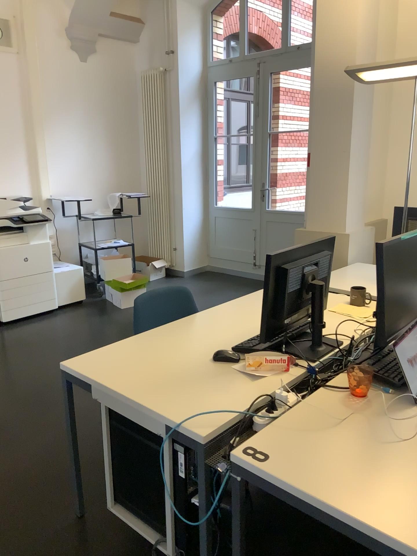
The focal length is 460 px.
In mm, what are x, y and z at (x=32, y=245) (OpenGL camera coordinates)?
(-1712, 259, -4527)

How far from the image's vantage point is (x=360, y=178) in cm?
351

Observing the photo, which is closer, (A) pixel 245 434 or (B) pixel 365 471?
(B) pixel 365 471

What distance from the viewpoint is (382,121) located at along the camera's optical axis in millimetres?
4137

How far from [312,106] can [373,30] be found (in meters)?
0.64

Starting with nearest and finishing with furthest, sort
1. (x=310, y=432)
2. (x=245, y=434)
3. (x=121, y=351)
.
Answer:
(x=310, y=432) → (x=245, y=434) → (x=121, y=351)

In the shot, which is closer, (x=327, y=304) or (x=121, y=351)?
(x=121, y=351)

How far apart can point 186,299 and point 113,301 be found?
103 inches

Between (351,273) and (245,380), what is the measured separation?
169 centimetres

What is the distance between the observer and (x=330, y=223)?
12.0ft

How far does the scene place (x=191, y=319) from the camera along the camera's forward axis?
2.37 metres

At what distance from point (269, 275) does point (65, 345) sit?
2.66m

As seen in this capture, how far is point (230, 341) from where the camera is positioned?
209 centimetres

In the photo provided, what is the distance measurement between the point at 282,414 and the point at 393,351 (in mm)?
421

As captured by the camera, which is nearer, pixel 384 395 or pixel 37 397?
pixel 384 395

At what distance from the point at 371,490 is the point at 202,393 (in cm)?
65

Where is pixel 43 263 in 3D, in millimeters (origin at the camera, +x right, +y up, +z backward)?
(-1642, 91, -4629)

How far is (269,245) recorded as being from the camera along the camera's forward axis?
4.99 m

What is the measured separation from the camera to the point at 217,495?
53.1 inches

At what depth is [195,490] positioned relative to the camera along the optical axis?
153 cm

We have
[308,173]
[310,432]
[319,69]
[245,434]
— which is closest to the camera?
[310,432]

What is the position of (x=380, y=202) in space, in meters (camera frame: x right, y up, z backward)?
(1.60, 0.65, -4.28)

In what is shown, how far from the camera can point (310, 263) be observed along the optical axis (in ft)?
6.20
